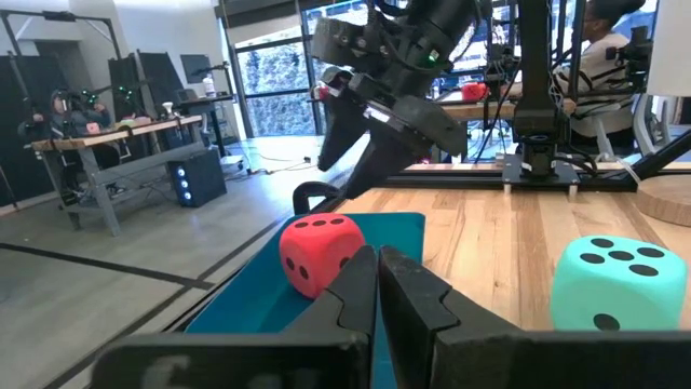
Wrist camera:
Query: What would it take, sideways and vertically, for the arm to point at the teal tray at pixel x=257, y=306?
Result: 4.4 in left, 7.6 in down.
Query: What is the lateral distance, with direction, from the gripper tips to the red die at pixel x=322, y=239?
Result: 1.5 in left.
Query: How far is it from the fingertips to the turquoise die at pixel x=620, y=276?
Result: 9.9 in.
Query: the depth at the teal tray at pixel x=257, y=306?
Result: 15.4 in.
Query: Tell me how much farther the gripper must advance to line up with the red die at pixel x=322, y=239.
Result: 10.0 in.
